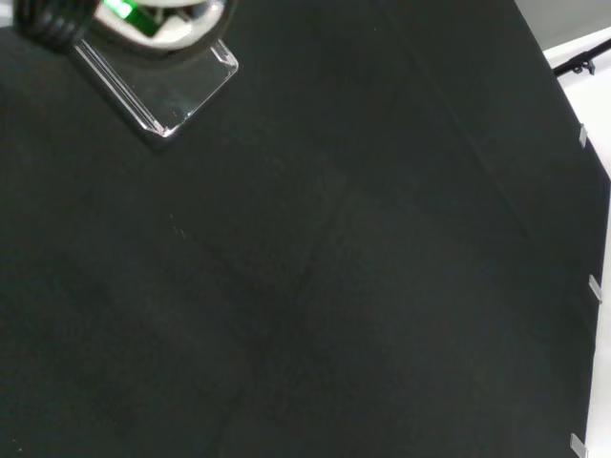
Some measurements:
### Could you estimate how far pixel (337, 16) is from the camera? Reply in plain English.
Maybe 529 millimetres.

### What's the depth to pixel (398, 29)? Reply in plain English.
I'd say 600 millimetres.

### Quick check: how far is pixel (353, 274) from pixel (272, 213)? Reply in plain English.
The distance is about 94 millimetres.

